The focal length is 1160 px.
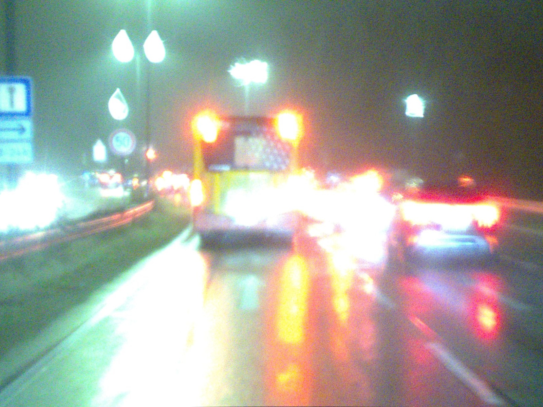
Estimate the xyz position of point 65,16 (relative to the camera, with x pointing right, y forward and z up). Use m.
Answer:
(-3.09, 17.50, 2.79)

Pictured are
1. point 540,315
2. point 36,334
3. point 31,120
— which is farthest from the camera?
point 31,120

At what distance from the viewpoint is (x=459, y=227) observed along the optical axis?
20.8m

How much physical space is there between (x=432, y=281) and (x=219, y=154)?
790 cm

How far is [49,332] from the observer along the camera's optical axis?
1194 cm

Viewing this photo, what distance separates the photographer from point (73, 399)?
27.5ft

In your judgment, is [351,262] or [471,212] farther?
[351,262]

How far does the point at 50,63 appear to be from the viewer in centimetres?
1757

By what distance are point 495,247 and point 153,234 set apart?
14.0 metres

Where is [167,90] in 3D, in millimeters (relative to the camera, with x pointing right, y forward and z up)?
(-2949, 33152, 3197)

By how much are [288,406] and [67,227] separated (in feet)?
40.0

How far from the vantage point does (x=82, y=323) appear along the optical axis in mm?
12838

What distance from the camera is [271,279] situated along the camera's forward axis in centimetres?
2702

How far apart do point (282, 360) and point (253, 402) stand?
6.63 ft

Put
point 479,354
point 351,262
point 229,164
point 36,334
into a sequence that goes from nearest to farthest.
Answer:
point 479,354 → point 36,334 → point 229,164 → point 351,262

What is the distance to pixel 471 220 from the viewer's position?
68.3 feet

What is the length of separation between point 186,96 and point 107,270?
14215 mm

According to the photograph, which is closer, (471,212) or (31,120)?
(31,120)

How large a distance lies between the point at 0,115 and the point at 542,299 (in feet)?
27.4

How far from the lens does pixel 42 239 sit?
56.6 ft

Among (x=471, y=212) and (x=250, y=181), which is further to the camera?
(x=250, y=181)

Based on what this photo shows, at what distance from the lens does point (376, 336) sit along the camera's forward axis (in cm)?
1203

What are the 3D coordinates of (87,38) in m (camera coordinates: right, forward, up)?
(-2.77, 17.55, 2.47)
